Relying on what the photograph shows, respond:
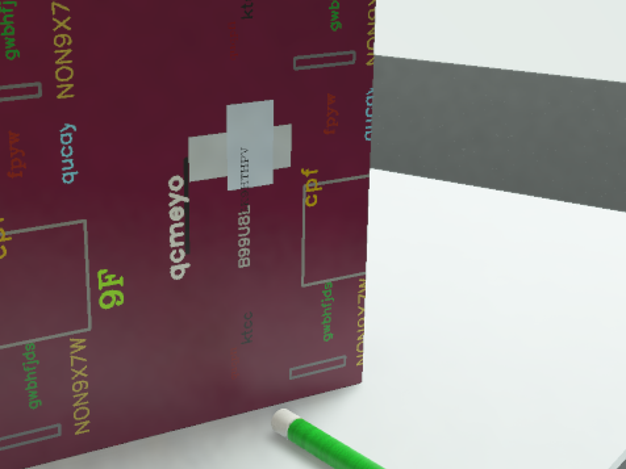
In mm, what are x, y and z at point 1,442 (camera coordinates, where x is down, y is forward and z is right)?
(90, 511, -135)

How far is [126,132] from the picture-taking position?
50.4 centimetres

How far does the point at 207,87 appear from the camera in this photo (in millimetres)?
519

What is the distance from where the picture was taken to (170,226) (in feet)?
1.731

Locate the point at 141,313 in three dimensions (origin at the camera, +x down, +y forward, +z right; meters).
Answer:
(0.035, 0.532, -0.077)

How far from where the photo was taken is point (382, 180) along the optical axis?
0.989 m

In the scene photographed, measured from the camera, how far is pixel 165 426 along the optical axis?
55.5cm

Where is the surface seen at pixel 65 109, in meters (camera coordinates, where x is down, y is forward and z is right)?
(-0.051, 0.486, -0.102)

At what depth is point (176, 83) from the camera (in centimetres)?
51.0

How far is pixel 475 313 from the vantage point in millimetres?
712

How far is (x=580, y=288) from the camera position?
756 millimetres

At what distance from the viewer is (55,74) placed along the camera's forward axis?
0.479 m
